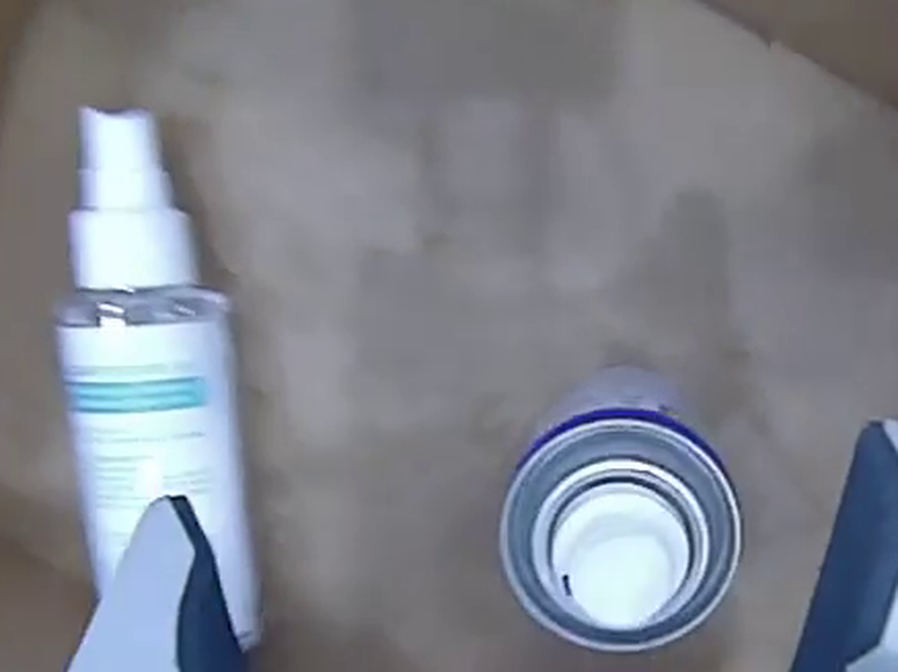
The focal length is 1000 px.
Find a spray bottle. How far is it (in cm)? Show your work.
Position in the image: (146, 346)
Edges: (64, 387), (234, 370)
Span in pixels = √((234 − 64)² + (387 − 370)²) = 171 px
Real span ≈ 4.0 cm
Distance from the camera = focal length × real span / span in pixels = 1000 × 4.0 / 171 = 23.4 cm
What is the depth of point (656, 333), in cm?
26.7
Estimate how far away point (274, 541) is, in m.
0.28
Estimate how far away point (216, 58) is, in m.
0.26
